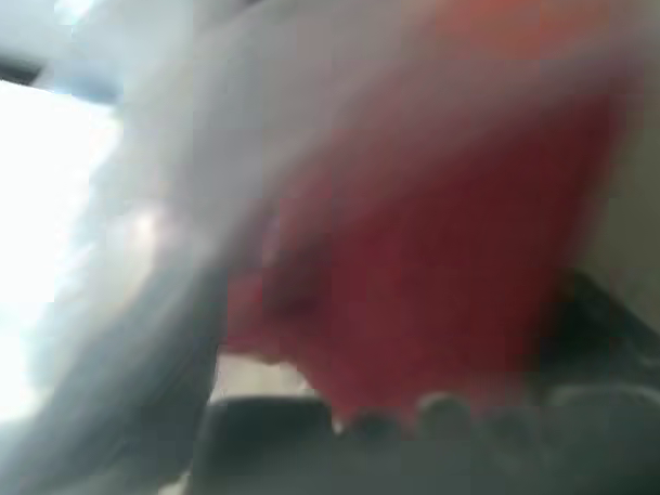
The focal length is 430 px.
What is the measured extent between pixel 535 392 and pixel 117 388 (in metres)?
0.086

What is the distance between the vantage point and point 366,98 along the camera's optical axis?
110 mm

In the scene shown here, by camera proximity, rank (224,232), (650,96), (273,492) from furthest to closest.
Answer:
(224,232)
(650,96)
(273,492)

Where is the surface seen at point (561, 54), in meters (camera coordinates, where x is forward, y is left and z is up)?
(0.108, -0.059, 0.049)

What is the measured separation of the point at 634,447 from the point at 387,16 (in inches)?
4.40

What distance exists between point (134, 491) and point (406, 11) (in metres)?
0.136

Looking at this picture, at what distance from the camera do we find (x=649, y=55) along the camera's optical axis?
9.2cm

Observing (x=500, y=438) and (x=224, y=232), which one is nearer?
(x=500, y=438)

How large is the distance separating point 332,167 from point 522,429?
0.073 m

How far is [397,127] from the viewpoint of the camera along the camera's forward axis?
0.104 metres

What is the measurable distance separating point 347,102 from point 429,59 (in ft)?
0.075

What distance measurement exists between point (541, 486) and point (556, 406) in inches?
0.50

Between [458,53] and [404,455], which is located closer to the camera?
[404,455]

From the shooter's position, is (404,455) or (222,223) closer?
(404,455)

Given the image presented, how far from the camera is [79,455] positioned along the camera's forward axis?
7.8 cm

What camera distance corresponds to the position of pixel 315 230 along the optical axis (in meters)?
0.105

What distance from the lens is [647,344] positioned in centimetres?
7.8

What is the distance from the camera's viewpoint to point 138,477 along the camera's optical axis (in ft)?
0.254

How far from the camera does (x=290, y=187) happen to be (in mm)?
113

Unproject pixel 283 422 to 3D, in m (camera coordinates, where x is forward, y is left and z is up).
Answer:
(0.054, 0.006, -0.022)

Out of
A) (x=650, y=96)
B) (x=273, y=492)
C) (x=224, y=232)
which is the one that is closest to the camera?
(x=273, y=492)

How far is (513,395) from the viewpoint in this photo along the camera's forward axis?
0.281ft

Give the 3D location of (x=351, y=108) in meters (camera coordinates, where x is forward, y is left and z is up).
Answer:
(0.111, -0.006, 0.036)
